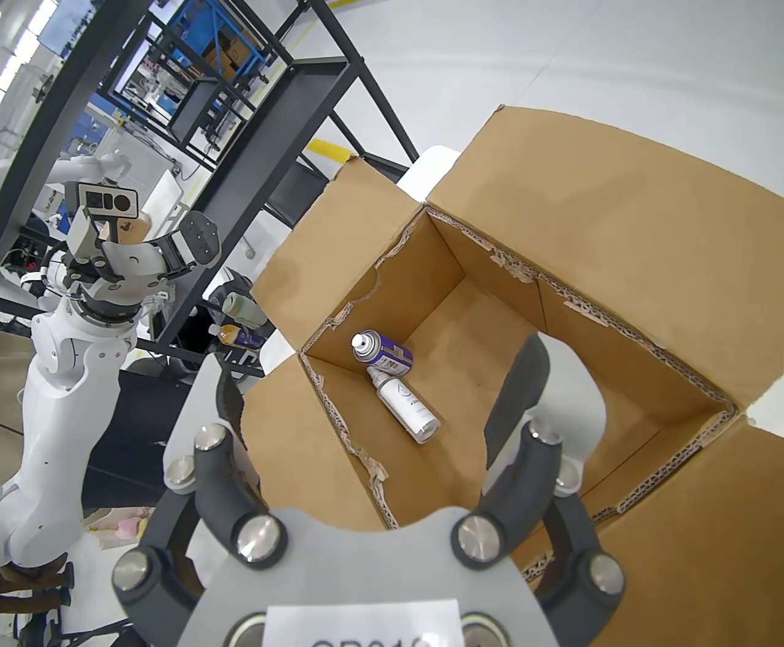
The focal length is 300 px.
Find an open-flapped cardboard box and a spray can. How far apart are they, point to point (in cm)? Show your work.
Open-flapped cardboard box: pixel (589, 234), depth ≈ 21.8 cm
Spray can: pixel (374, 349), depth ≈ 37.2 cm
Offset in the image plane ≈ 19.6 cm
Depth offset = 37.2 - 21.8 = 15.4 cm
Total distance = sqrt(offset in the image plane^2 + depth offset^2) = sqrt(19.6^2 + 15.4^2) = 24.9 cm
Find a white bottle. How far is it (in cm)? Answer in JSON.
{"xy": [407, 407], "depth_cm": 38.1}
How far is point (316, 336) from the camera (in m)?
0.351
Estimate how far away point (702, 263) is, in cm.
17.4
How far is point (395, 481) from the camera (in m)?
0.289
